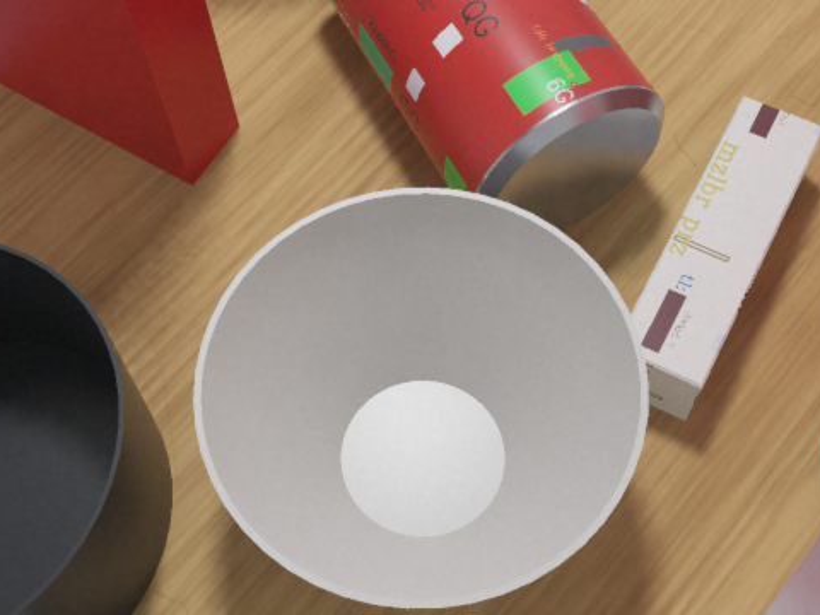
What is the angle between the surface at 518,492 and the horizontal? ~58°
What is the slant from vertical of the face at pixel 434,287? ~29°
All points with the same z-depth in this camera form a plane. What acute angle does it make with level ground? ~27°
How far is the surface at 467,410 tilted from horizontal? ~0°
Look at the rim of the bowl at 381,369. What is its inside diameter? ~10.9cm
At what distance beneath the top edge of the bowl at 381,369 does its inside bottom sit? ~5.7cm
